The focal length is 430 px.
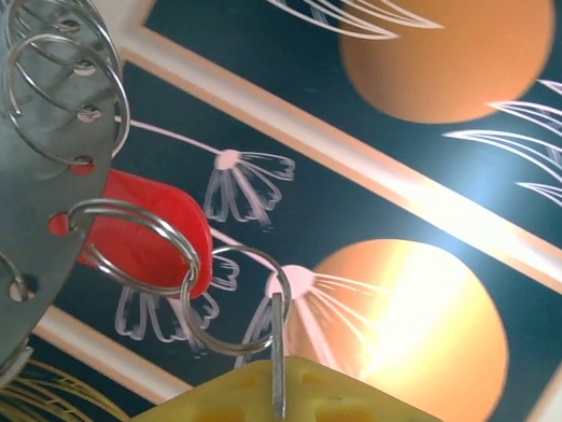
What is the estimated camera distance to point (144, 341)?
1.670 ft

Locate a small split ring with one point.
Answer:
[237, 299]

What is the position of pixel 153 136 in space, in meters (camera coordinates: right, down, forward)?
(-0.151, -0.088, 0.502)

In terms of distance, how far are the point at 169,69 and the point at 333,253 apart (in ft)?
0.94

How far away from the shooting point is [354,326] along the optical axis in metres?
0.49

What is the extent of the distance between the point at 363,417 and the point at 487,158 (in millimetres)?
472

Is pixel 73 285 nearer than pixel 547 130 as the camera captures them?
No

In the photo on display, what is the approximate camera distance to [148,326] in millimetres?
508

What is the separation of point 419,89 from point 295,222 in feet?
0.67

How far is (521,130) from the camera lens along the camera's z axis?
0.48m

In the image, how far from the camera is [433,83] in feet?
1.58

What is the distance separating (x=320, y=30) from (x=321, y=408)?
48.3 centimetres

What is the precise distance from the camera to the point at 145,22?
49.7cm

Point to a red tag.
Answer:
(145,245)

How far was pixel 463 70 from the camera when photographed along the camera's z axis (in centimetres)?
47.9

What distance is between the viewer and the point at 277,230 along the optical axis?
0.50m

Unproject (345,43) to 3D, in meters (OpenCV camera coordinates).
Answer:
(0.072, -0.189, 0.488)
